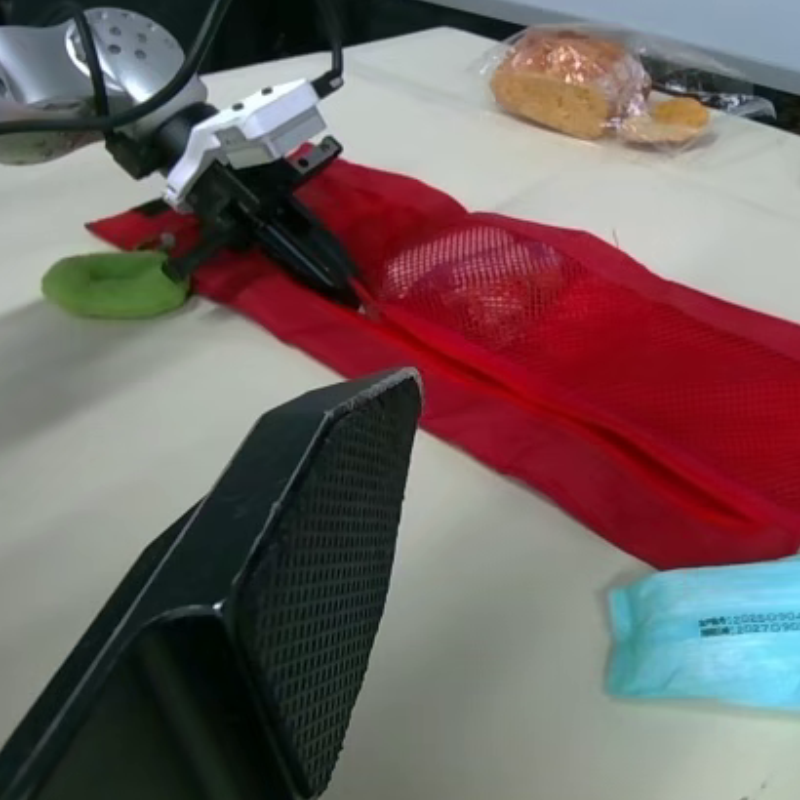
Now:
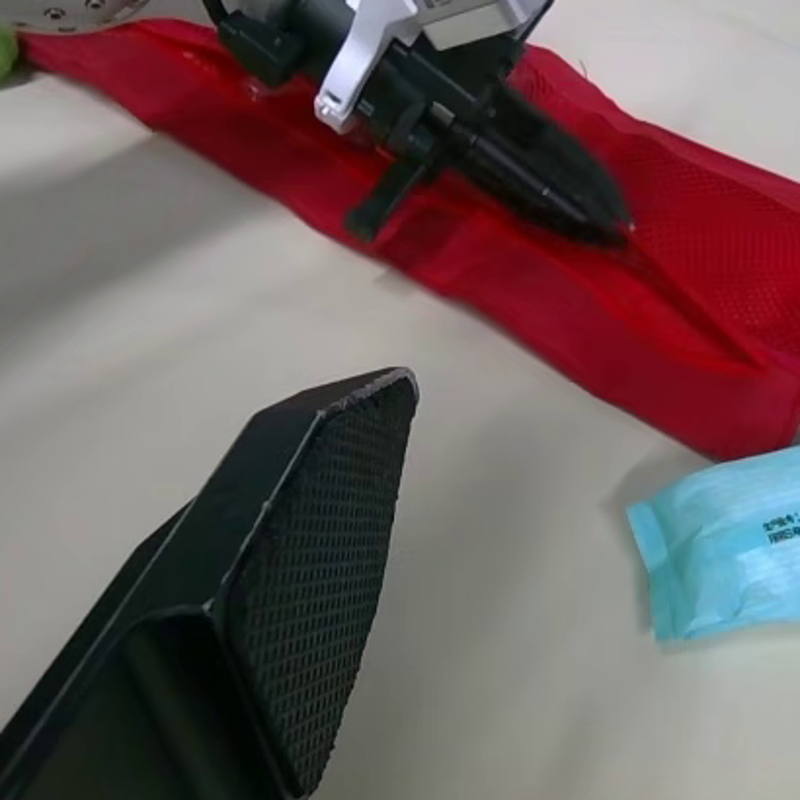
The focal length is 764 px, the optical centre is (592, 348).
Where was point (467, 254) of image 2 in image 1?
[486, 416]
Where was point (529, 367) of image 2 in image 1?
[530, 504]
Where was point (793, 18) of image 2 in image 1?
[783, 189]
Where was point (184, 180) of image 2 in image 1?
[277, 366]
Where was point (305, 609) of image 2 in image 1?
on the gripper
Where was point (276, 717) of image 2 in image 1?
on the gripper
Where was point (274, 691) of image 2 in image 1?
on the gripper
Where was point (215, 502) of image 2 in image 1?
on the gripper
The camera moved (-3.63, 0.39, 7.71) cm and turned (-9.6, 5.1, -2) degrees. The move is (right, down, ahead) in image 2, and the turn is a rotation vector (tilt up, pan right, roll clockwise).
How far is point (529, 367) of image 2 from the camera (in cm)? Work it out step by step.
Match in image 1: (530, 504)
Lens distortion: small
Corrected for the turn = (530, 504) rotated by (9.6, -5.1, 2) degrees = (459, 371)
Parallax in x = 459 - 529 = -70 px
Pixels from centre = 459 - 592 = -133 px
Depth = (focal length * move right - pixels from centre * move ahead) / parallax = (764 * (-3.63) - (-133) * 7.71) / (-70) = (-2773.32 - (-1025.43)) / (-70) = -1747.89 / (-70) = 25.0 cm
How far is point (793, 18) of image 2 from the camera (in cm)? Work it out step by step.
Match in image 1: (783, 189)
Lens distortion: small
Corrected for the turn = (783, 189) rotated by (9.6, -5.1, 2) degrees = (727, 60)
Parallax in x = 727 - 793 = -66 px
Pixels from centre = 727 - 592 = 135 px
Depth = (focal length * move right - pixels from centre * move ahead) / parallax = (764 * (-3.63) - 135 * 7.71) / (-66) = (-2773.32 - 1040.85) / (-66) = -3814.17 / (-66) = 57.8 cm
